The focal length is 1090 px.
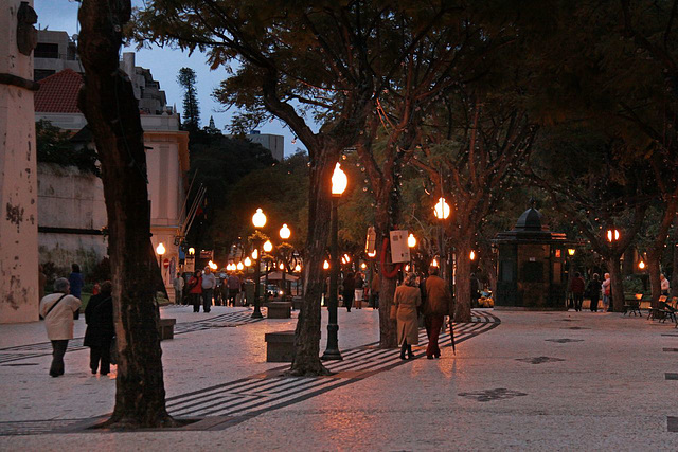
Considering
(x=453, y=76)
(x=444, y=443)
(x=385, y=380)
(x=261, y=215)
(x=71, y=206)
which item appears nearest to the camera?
(x=444, y=443)

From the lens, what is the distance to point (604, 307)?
51250mm

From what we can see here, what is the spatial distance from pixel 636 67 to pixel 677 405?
9050mm

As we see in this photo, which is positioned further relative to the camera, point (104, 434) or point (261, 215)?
point (261, 215)

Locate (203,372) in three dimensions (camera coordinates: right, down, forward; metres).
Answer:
(-2.13, 2.31, 17.23)

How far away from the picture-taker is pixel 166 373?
17.1m

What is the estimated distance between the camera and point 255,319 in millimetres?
35188

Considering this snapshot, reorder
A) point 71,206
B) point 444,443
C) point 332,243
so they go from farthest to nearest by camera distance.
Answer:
point 71,206 > point 332,243 > point 444,443

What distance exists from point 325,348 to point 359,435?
11.3 m

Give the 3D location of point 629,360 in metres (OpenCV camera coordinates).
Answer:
(5.12, 2.37, 19.22)

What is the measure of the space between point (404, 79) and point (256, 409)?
59.9 feet

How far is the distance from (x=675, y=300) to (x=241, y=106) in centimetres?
1747

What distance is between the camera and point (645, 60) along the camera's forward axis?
1981 centimetres

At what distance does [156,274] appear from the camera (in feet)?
38.3

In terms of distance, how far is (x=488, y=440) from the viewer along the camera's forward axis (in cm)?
977

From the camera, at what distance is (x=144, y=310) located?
11.4m

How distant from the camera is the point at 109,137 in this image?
11242 millimetres

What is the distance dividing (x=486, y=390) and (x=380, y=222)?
30.7 feet

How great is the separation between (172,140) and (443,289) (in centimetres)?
5587

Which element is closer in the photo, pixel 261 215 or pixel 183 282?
pixel 261 215

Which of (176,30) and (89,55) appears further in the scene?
(176,30)

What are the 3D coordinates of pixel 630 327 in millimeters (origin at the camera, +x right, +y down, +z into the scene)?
(8407, 2929, 31453)

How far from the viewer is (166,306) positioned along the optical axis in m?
49.9
